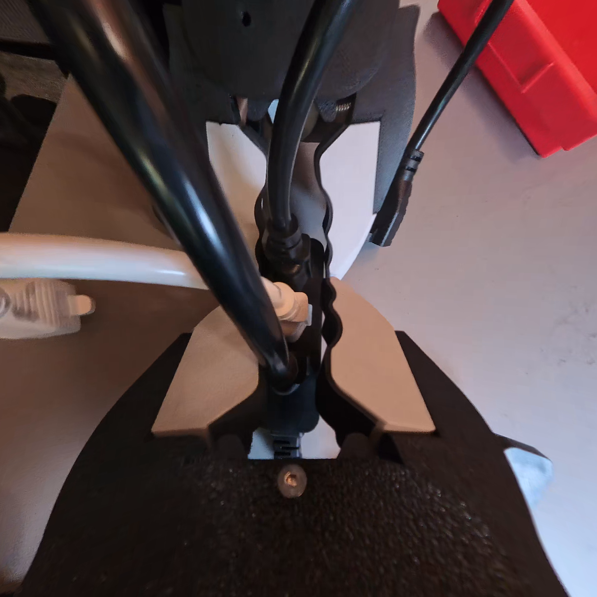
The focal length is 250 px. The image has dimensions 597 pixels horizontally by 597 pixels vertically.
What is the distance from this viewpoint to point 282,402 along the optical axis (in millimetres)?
135

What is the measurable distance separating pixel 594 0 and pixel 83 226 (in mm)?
575

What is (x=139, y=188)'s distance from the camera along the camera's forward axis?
18.4 cm

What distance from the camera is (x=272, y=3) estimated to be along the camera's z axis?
8.3cm

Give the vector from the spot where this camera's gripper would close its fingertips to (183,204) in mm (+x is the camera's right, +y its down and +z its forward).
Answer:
(-18, -7, -104)

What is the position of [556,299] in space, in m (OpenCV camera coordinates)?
(0.219, 0.001, 0.213)

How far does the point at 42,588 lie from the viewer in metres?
0.040

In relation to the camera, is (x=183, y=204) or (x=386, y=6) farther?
(x=386, y=6)

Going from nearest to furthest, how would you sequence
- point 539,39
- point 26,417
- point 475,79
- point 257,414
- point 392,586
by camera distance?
point 392,586 < point 257,414 < point 26,417 < point 539,39 < point 475,79

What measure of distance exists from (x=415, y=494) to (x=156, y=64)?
81mm

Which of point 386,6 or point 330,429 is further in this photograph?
point 330,429

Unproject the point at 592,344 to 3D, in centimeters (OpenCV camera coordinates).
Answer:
(24.7, 3.8, 21.0)

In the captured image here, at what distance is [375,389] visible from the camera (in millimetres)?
71

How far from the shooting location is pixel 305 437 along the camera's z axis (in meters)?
0.169

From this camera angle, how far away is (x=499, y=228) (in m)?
0.218

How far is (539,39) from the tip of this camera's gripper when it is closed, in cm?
26.4

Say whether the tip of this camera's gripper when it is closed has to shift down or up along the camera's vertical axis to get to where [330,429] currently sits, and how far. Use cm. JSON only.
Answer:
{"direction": "down", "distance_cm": 9.9}

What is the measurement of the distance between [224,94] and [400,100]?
71mm

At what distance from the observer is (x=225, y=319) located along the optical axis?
98mm

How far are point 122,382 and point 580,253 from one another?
382 millimetres

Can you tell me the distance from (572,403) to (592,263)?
127mm

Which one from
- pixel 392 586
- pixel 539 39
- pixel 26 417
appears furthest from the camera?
pixel 539 39

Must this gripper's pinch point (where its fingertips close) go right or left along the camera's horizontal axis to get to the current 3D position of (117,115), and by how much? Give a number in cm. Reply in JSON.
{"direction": "left", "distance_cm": 2.3}

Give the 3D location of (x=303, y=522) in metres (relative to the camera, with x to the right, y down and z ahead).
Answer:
(0.001, 0.039, 0.043)

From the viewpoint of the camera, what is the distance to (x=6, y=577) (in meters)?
0.137

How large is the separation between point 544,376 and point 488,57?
0.920ft

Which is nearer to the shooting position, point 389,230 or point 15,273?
point 15,273
